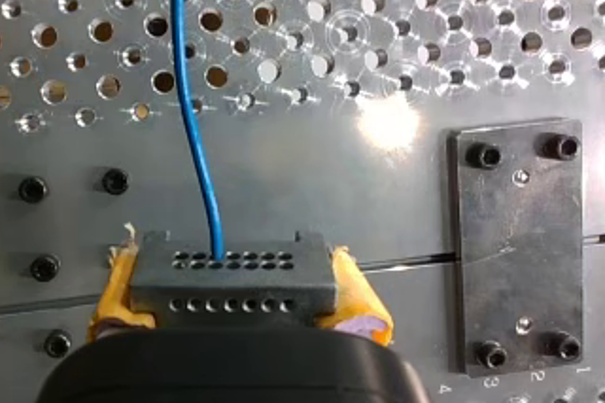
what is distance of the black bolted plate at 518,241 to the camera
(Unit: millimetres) 224 mm
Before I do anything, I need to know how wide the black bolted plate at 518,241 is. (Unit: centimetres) 5.0 cm
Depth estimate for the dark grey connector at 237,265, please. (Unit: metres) 0.120 m
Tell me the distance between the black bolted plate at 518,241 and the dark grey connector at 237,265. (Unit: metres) 0.153 m
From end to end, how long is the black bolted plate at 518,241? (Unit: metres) 0.100 m
